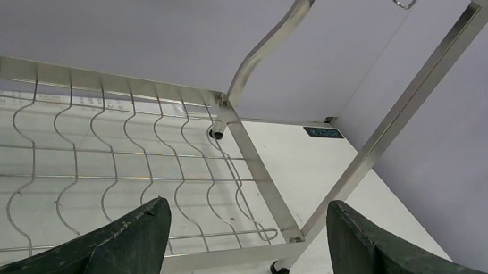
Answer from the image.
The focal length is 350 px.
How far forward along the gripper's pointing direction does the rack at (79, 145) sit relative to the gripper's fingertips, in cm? 22.0 cm.
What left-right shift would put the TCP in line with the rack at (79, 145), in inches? Left: 8.8 in.
